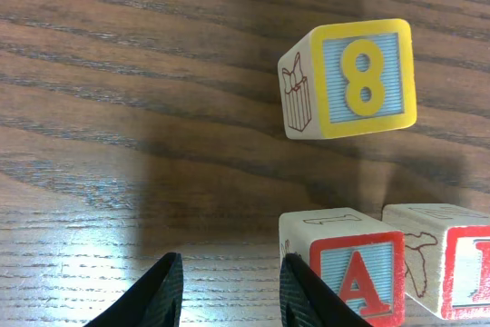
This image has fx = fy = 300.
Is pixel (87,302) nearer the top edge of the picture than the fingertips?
No
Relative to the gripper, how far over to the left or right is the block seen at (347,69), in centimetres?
3.2 cm to the right
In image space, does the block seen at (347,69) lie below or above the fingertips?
Above
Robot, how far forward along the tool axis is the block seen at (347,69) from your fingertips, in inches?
Approximately 0.4 in
